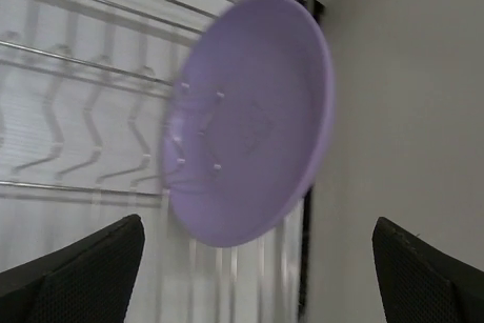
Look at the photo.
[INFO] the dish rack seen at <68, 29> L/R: Left.
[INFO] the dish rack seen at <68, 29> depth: 14.2 inches.
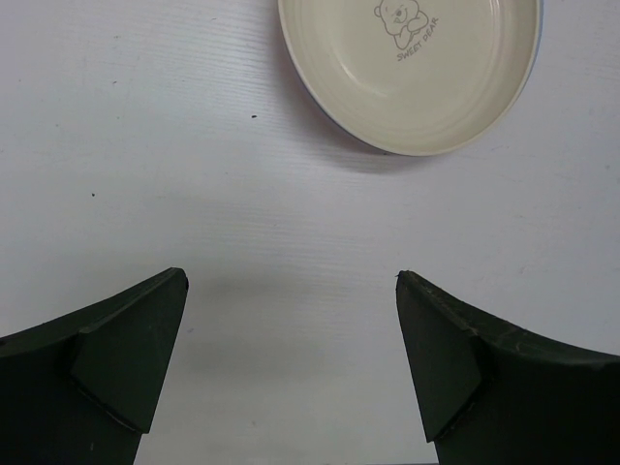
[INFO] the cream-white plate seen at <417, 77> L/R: Right.
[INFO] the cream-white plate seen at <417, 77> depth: 11.9 inches.
